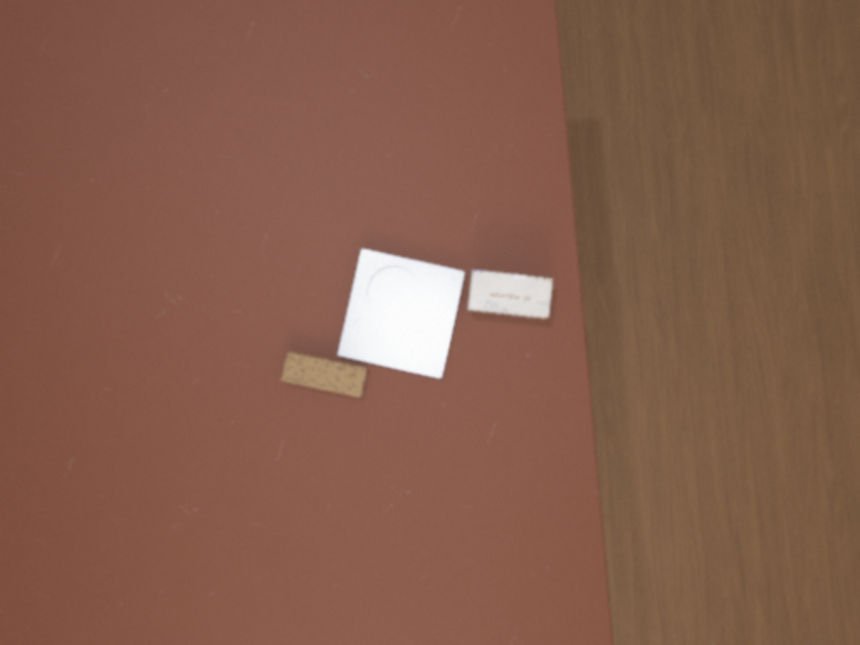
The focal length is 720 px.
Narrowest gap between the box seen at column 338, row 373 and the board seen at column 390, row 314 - 0.6 centimetres
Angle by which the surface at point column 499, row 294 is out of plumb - 90 deg
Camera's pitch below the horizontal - 88 deg
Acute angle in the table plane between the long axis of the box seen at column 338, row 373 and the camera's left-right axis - 12 deg
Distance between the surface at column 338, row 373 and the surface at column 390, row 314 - 7.7 centimetres
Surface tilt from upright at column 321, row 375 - 90 deg
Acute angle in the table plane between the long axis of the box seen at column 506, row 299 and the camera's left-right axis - 6 deg
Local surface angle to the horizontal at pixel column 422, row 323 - 0 deg
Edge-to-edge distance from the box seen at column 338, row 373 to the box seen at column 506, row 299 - 11.4 centimetres
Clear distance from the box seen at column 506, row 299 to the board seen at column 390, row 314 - 0.7 centimetres
